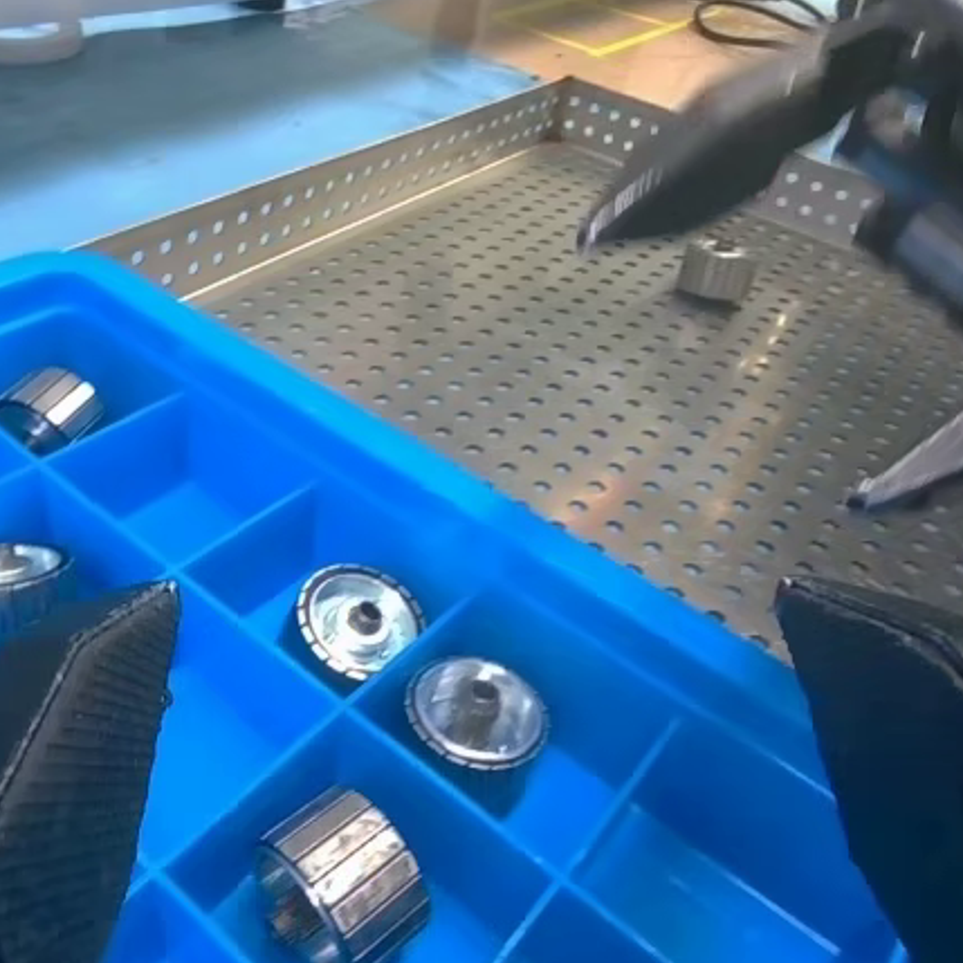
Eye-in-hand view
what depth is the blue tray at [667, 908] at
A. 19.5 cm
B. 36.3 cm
A. 19.5 cm
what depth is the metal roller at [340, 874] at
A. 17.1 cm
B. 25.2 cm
A. 17.1 cm
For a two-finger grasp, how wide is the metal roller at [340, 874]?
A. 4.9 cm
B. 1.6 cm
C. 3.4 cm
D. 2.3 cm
C. 3.4 cm
